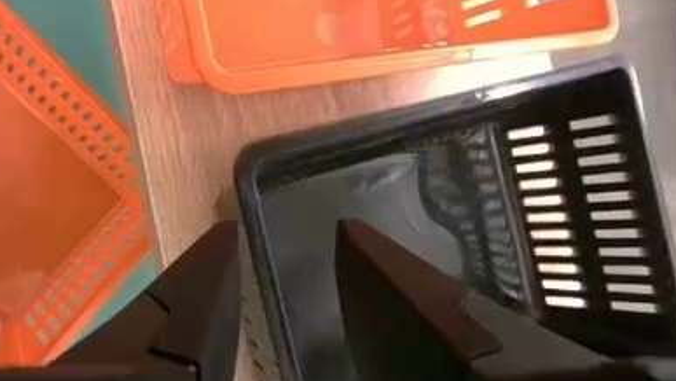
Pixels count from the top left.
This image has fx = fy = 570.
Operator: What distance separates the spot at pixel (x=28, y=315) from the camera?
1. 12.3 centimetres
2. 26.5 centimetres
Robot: 2
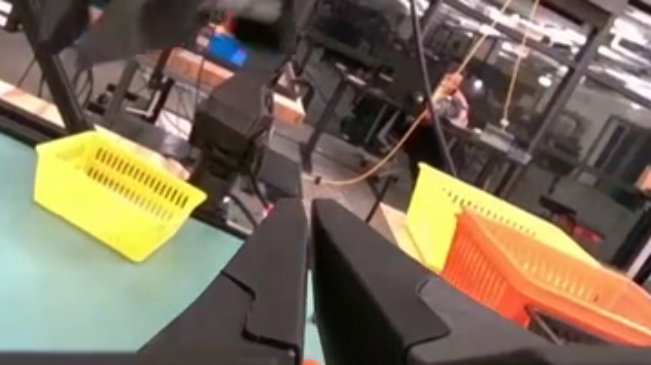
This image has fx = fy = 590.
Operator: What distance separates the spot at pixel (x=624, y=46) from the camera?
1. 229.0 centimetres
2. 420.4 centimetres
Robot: 2
